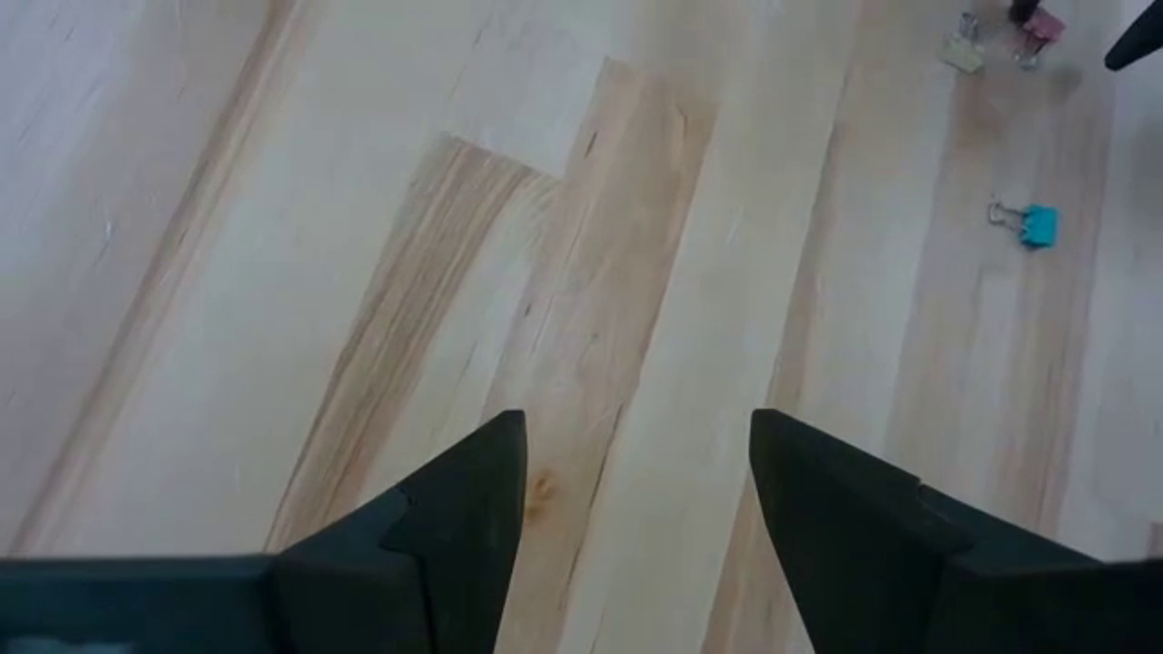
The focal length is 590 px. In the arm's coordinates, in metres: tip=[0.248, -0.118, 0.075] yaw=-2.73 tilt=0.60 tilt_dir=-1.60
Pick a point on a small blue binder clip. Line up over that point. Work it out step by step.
Small blue binder clip: pixel (1031, 220)
Where the gripper would land: (553, 438)
Gap right in the picture ≈ 0.185 m
Gap up in the picture ≈ 0.083 m
Picture right, in the arm's axes = (cos(yaw), sin(yaw)) = (cos(-2.73), sin(-2.73)) = (-0.916, -0.400)
Picture up, in the arm's axes = (-sin(yaw), cos(yaw)) = (0.400, -0.916)
Move = gap right × picture right + gap up × picture up = 0.185 × (-0.916, -0.400) + 0.083 × (0.400, -0.916) = (-0.136, -0.150) m
Target = tip + move = (0.248, -0.118) + (-0.136, -0.150) = (0.112, -0.268) m
Length of the move = √((-0.136)² + (-0.150)²) = 0.202 m
Lined up before the move (within 0.02 m)? 0.202 ≥ 0.02, so no
